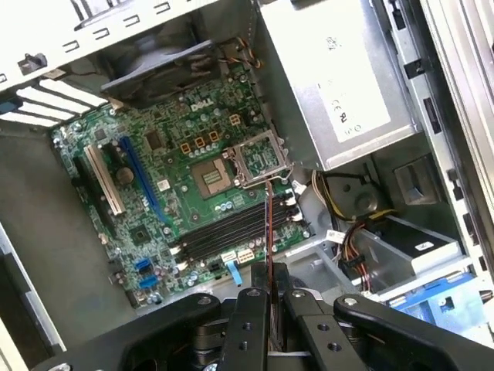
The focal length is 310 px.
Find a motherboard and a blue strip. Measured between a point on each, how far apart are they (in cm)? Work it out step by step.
Motherboard: at (168, 177), depth ~ 36.9 cm
Blue strip: at (230, 264), depth ~ 36.3 cm
Offset in the image plane ~ 12.8 cm
Depth offset = 36.9 - 36.3 = 0.6 cm
Total distance = sqrt(offset in the image plane**2 + depth offset**2) = sqrt(12.8**2 + 0.6**2) = 12.8 cm
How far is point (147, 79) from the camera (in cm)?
24.7
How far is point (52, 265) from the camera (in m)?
0.29
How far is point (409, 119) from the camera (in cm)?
22.9
